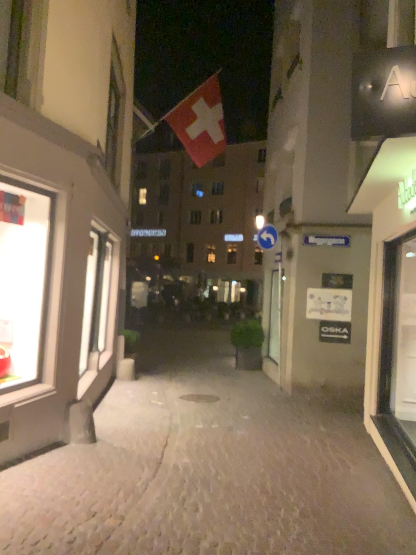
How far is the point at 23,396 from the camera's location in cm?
449

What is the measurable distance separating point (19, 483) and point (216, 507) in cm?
166

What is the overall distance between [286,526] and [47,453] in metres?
2.51

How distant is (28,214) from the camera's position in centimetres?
462

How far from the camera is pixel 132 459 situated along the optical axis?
478 cm

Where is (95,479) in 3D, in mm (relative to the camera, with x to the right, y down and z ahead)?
(-1004, 1864, 4203)

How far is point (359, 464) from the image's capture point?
483 centimetres

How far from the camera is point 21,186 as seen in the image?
14.4ft

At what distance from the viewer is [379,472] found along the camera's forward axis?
15.1ft

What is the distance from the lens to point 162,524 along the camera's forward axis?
3.45 m

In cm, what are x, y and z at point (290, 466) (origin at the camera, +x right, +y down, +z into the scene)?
(84, 197, 473)

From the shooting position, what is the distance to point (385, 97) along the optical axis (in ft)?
6.27

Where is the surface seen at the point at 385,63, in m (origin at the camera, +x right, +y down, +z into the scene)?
(0.73, -0.86, 1.92)

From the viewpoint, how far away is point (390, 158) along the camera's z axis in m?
3.78
